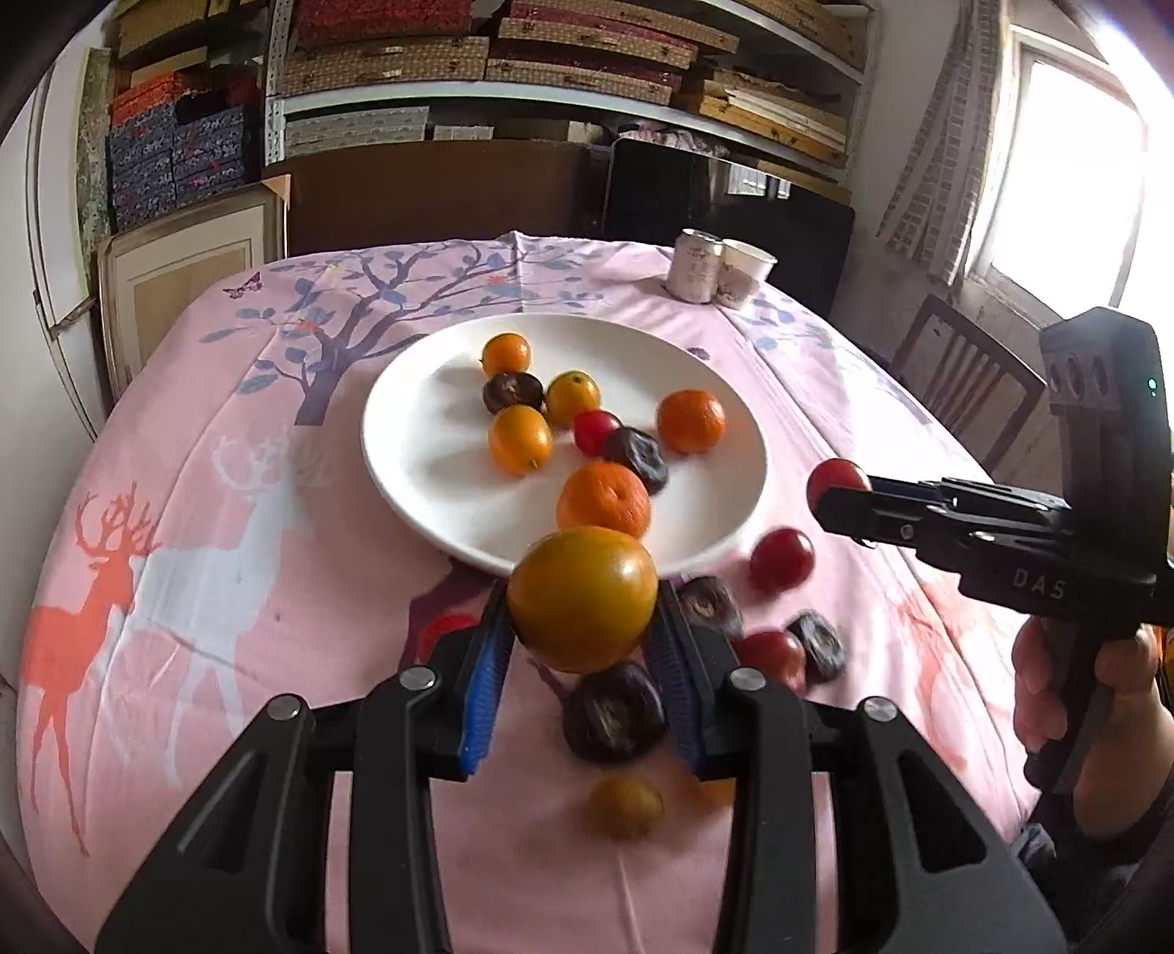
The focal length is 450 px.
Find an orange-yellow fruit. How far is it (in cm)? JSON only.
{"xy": [580, 597], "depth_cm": 9.7}
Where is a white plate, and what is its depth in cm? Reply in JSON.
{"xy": [425, 419], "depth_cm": 28.2}
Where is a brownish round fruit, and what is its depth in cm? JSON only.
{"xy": [625, 806], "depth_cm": 13.3}
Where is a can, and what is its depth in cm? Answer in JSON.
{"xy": [695, 266], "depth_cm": 51.1}
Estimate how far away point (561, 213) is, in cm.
110.1
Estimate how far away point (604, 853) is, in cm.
13.3
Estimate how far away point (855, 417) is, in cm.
39.3
